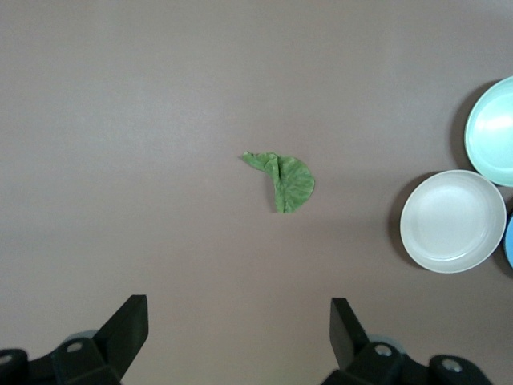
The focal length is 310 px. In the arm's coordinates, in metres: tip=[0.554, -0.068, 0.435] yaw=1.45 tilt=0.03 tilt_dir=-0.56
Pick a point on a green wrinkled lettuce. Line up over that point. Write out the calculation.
Green wrinkled lettuce: at (292, 180)
Spot straight below the gripper: (256, 201)
Gap right in the image ≈ 0.068 m
Gap up in the image ≈ 0.042 m
Image right, in the arm's axes = (cos(yaw), sin(yaw)) = (cos(1.45), sin(1.45)) = (0.121, 0.993)
Image up, in the arm's axes = (-sin(yaw), cos(yaw)) = (-0.993, 0.121)
Move = gap right × image right + gap up × image up = 0.068 × (0.121, 0.993) + 0.042 × (-0.993, 0.121) = (-0.033, 0.073) m
New position = tip + move = (0.554, -0.068) + (-0.033, 0.073) = (0.521, 0.005) m
Length of the move = √((-0.033)² + 0.073²) = 0.080 m
Lined up to begin with (within 0.02 m)? 0.080 ≥ 0.02, so no
